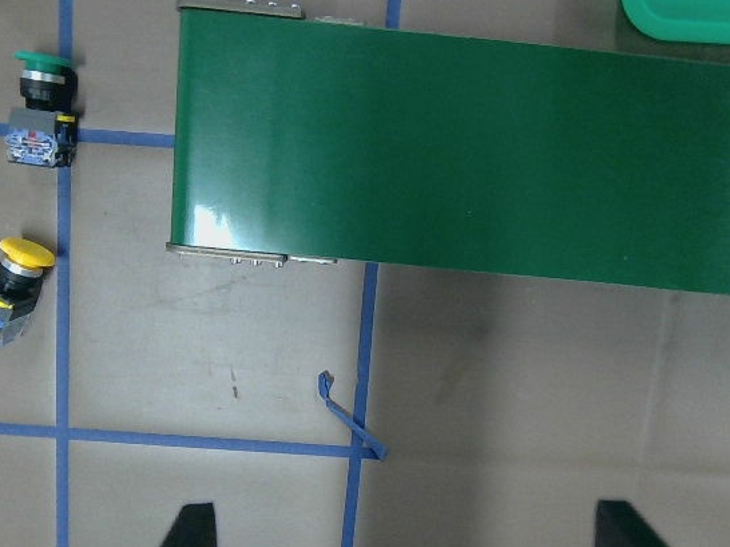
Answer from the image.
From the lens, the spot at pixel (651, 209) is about 0.42 meters away.
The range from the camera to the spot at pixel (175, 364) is 0.50 meters.
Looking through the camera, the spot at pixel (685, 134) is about 0.41 meters away.
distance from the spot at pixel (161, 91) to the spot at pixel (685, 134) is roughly 0.37 meters
